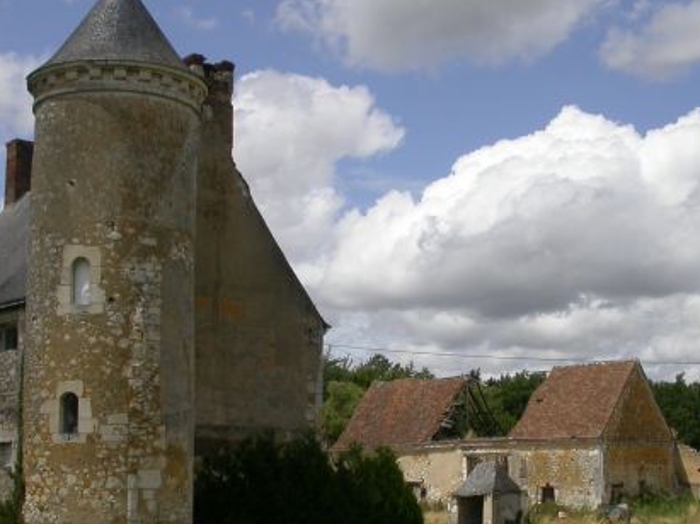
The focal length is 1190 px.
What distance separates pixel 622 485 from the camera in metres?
43.0

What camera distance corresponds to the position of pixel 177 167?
2141 cm

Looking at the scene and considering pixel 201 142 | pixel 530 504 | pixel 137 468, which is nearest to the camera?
pixel 137 468

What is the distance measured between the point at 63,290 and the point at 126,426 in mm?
2623

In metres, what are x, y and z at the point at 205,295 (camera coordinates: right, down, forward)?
(-3.01, 0.69, 24.73)

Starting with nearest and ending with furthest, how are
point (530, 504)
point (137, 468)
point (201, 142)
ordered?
point (137, 468)
point (201, 142)
point (530, 504)

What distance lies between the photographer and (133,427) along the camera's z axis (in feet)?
65.7

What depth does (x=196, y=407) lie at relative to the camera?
78.7 ft

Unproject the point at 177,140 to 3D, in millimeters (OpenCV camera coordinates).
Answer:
(-3096, -2190, 21484)

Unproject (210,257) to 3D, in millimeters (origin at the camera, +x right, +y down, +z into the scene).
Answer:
(-2943, -87, 25060)

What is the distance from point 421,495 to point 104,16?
29625 millimetres

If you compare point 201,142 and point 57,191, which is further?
point 201,142

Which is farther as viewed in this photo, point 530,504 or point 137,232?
point 530,504

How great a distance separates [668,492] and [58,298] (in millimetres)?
30871

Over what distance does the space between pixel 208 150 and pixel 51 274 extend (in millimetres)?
6107

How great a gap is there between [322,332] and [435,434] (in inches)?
862

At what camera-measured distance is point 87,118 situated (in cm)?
2082

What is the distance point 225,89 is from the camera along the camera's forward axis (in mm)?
26405

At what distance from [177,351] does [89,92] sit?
4780 mm

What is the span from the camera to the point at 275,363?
25607mm

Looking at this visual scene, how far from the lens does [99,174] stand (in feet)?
68.0

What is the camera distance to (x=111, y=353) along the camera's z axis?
2023 centimetres
